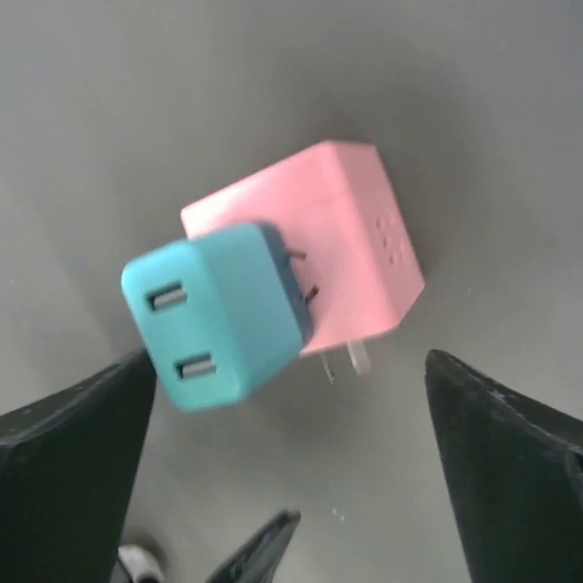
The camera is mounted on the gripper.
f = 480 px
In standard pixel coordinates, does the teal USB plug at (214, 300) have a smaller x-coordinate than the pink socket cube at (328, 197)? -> yes
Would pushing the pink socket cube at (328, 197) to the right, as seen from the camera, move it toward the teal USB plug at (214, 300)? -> no
